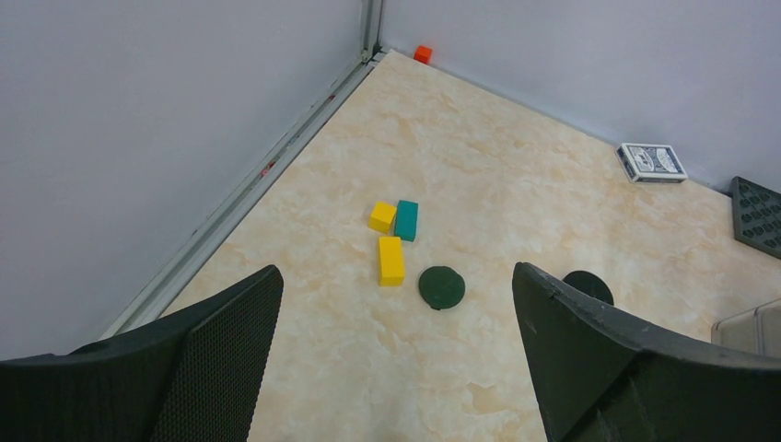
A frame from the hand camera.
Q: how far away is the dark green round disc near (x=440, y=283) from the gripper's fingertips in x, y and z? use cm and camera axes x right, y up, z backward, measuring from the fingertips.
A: (4.9, -5.1, -30.0)
